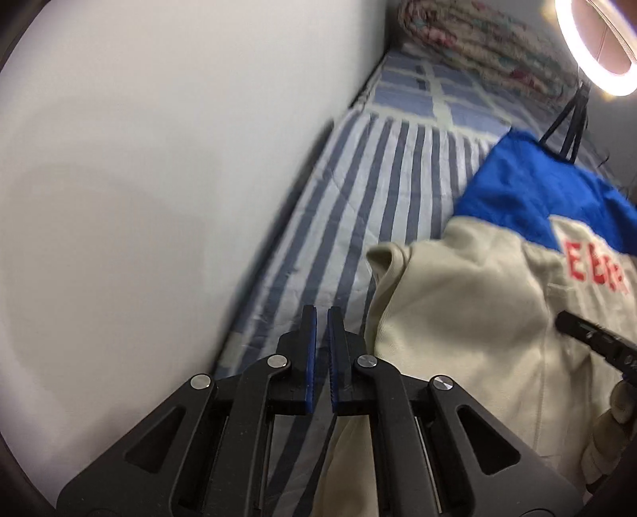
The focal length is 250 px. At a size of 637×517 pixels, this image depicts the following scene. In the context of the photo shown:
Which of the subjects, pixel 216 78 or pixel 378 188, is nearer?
pixel 216 78

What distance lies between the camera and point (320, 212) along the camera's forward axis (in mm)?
199

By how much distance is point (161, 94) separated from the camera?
66 millimetres

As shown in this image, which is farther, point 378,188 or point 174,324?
point 378,188

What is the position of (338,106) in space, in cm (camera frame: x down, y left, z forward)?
(-20.2, -2.8, 29.4)

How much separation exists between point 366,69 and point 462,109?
0.701ft

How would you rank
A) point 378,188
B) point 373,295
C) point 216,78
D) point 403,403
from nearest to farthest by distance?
point 403,403 → point 216,78 → point 373,295 → point 378,188

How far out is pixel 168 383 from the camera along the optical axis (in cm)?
11.2

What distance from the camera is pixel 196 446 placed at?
43 millimetres

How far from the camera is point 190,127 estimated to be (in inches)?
3.49

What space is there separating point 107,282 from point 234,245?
95 millimetres

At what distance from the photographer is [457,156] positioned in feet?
0.808

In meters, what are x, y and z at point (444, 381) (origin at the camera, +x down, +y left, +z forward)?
(0.040, -0.040, 0.062)

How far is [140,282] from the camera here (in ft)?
0.279

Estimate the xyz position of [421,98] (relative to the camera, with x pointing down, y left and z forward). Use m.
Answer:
(-0.302, -0.201, 0.379)

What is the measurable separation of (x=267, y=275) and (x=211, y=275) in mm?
44

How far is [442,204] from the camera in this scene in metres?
0.203

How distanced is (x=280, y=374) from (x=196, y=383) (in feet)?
0.092

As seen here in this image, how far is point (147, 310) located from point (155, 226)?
0.128 feet

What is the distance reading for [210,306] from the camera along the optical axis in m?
0.145

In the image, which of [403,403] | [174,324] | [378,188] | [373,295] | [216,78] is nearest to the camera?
[403,403]

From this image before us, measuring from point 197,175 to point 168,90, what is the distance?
4.6cm

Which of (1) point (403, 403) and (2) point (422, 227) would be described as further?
(2) point (422, 227)
